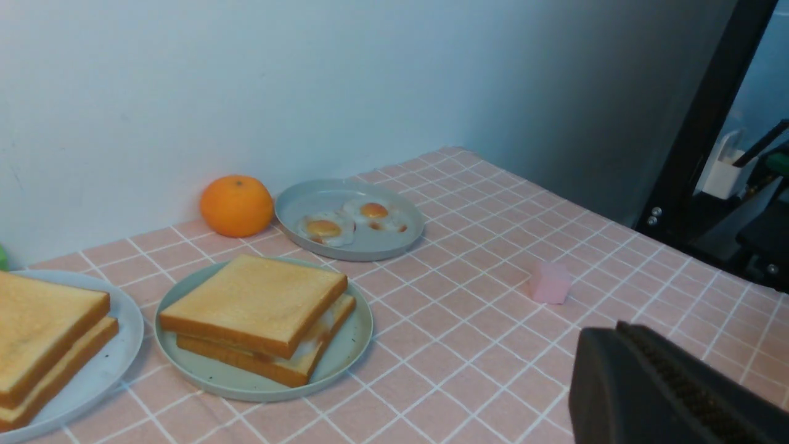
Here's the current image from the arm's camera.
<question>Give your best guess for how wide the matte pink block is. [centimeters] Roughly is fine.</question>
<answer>approximately 5 centimeters</answer>
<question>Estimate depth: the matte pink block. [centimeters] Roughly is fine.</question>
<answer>approximately 67 centimeters</answer>
